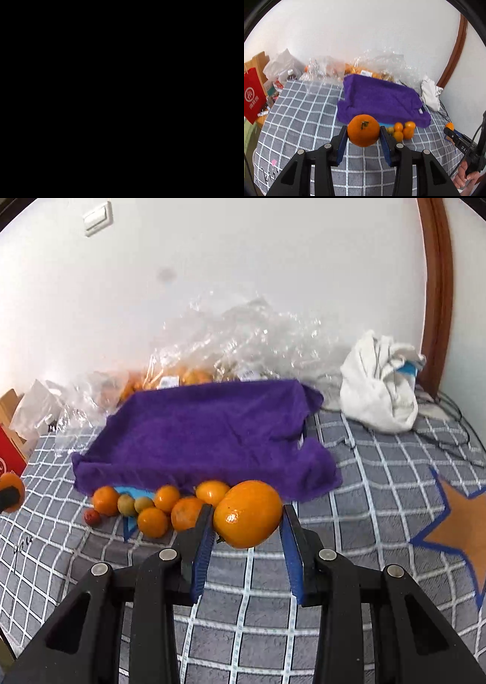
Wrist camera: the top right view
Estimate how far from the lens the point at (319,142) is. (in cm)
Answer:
19.8 cm.
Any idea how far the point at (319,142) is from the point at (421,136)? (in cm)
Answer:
33.0 cm.
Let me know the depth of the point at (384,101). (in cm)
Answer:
36.2 cm.
